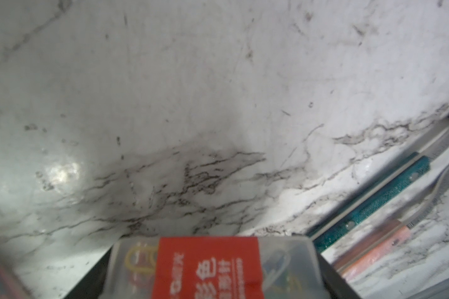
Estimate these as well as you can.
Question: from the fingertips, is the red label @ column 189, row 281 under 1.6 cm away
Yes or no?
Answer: No.

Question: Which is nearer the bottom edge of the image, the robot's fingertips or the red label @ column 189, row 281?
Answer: The red label @ column 189, row 281.

